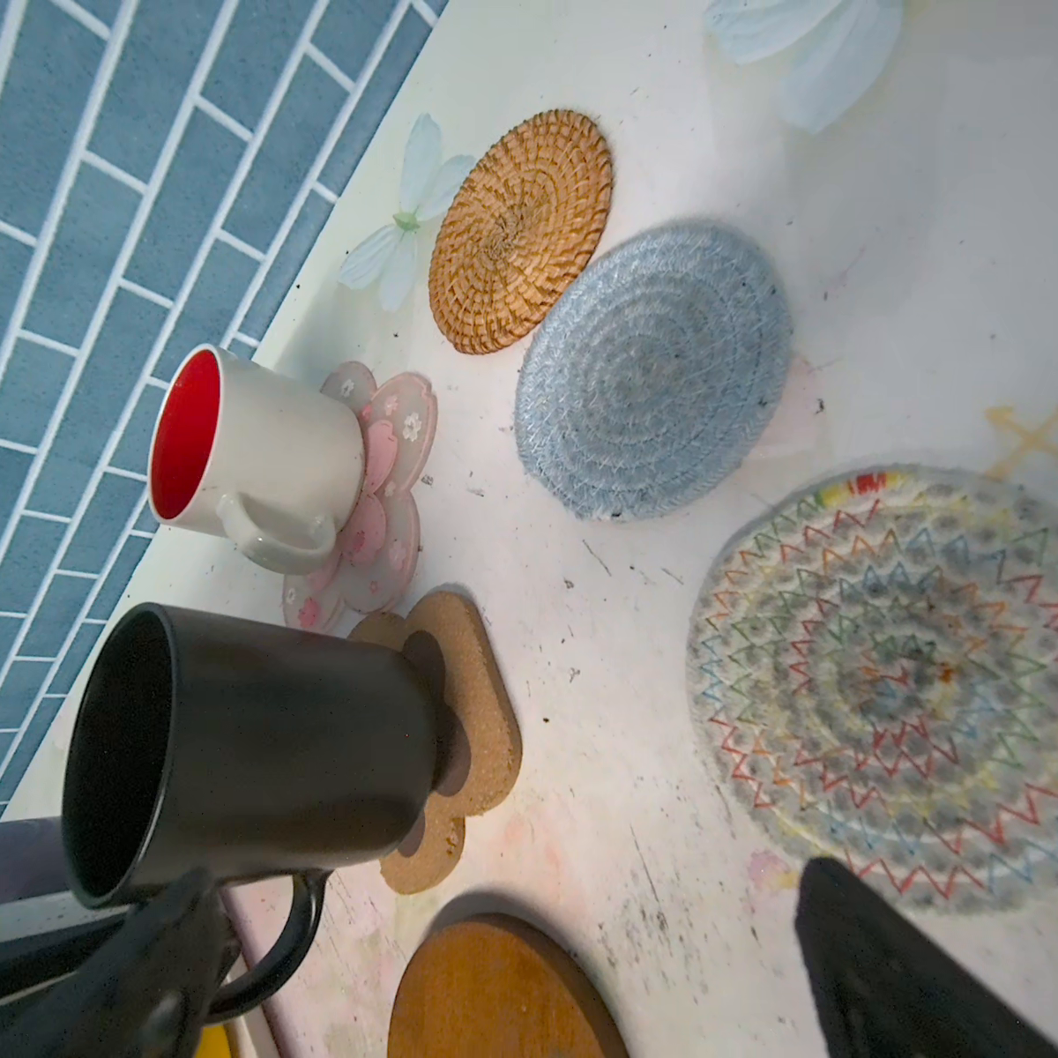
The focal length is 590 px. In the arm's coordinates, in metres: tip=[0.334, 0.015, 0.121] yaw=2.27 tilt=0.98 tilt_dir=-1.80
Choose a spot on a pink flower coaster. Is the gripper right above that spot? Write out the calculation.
Pink flower coaster: at (398, 439)
Where the gripper would land: (744, 816)
Offset right in the picture: about -0.163 m
Offset up in the picture: about 0.157 m
Picture right, in the arm's axes = (cos(yaw), sin(yaw)) = (cos(2.27), sin(2.27)) = (-0.644, 0.765)
Picture up, in the arm's axes = (-sin(yaw), cos(yaw)) = (-0.765, -0.644)
Move = offset right * picture right + offset up * picture up = -0.163 * (-0.644, 0.765) + 0.157 * (-0.765, -0.644) = (-0.015, -0.226) m
Goal = tip + move = (0.334, 0.015) + (-0.015, -0.226) = (0.319, -0.211) m
Distance to move = sqrt((-0.015)^2 + (-0.226)^2) = 0.226 m
Lined up (within 0.02 m)? 0.226 >= 0.02, so no
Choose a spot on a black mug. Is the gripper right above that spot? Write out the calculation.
Black mug: at (264, 741)
Where the gripper would land: (744, 816)
Offset right in the picture: about -0.103 m
Offset up in the picture: about 0.017 m
Picture right, in the arm's axes = (cos(yaw), sin(yaw)) = (cos(2.27), sin(2.27)) = (-0.644, 0.765)
Picture up, in the arm's axes = (-sin(yaw), cos(yaw)) = (-0.765, -0.644)
Move = offset right * picture right + offset up * picture up = -0.103 * (-0.644, 0.765) + 0.017 * (-0.765, -0.644) = (0.053, -0.090) m
Goal = tip + move = (0.334, 0.015) + (0.053, -0.090) = (0.387, -0.075) m
Distance to move = sqrt(0.053^2 + (-0.090)^2) = 0.104 m
Lined up (within 0.02 m)? 0.104 >= 0.02, so no
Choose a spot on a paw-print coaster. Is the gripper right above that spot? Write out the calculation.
Paw-print coaster: at (476, 677)
Where the gripper would land: (744, 816)
Offset right in the picture: about -0.104 m
Offset up in the picture: about 0.040 m
Picture right, in the arm's axes = (cos(yaw), sin(yaw)) = (cos(2.27), sin(2.27)) = (-0.644, 0.765)
Picture up, in the arm's axes = (-sin(yaw), cos(yaw)) = (-0.765, -0.644)
Move = offset right * picture right + offset up * picture up = -0.104 * (-0.644, 0.765) + 0.040 * (-0.765, -0.644) = (0.036, -0.105) m
Goal = tip + move = (0.334, 0.015) + (0.036, -0.105) = (0.370, -0.090) m
Distance to move = sqrt(0.036^2 + (-0.105)^2) = 0.111 m
Lined up (within 0.02 m)? 0.111 >= 0.02, so no
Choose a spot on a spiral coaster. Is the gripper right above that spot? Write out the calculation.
Spiral coaster: at (943, 686)
Where the gripper would land: (744, 816)
Offset right in the picture: about 0.052 m
Offset up in the picture: about 0.032 m
Picture right, in the arm's axes = (cos(yaw), sin(yaw)) = (cos(2.27), sin(2.27)) = (-0.644, 0.765)
Picture up, in the arm's axes = (-sin(yaw), cos(yaw)) = (-0.765, -0.644)
Move = offset right * picture right + offset up * picture up = 0.052 * (-0.644, 0.765) + 0.032 * (-0.765, -0.644) = (-0.058, 0.019) m
Goal = tip + move = (0.334, 0.015) + (-0.058, 0.019) = (0.276, 0.034) m
Distance to move = sqrt((-0.058)^2 + 0.019^2) = 0.061 m
Lined up (within 0.02 m)? 0.061 >= 0.02, so no
